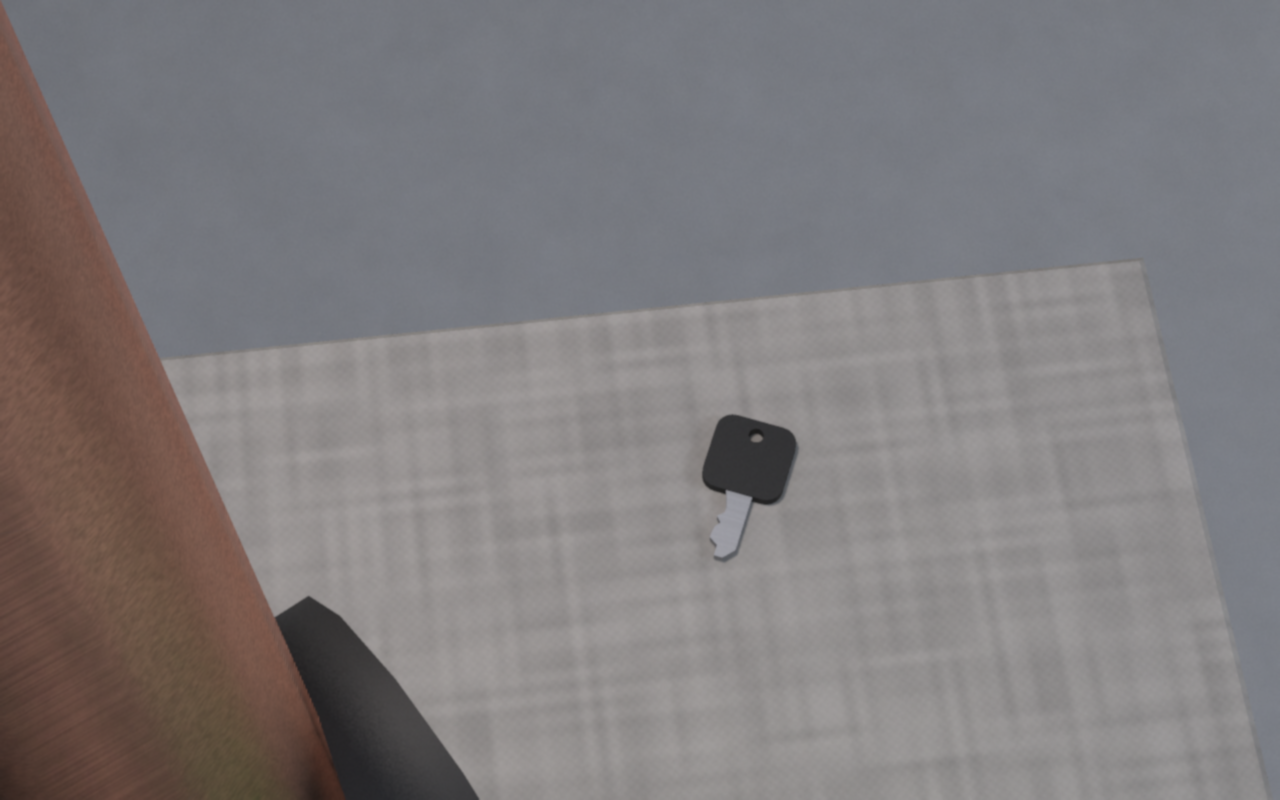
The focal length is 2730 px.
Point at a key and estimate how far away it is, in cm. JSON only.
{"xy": [745, 473], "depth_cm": 71.3}
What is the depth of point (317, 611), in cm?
53.8
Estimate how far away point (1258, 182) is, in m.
1.76
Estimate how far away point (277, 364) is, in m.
0.73
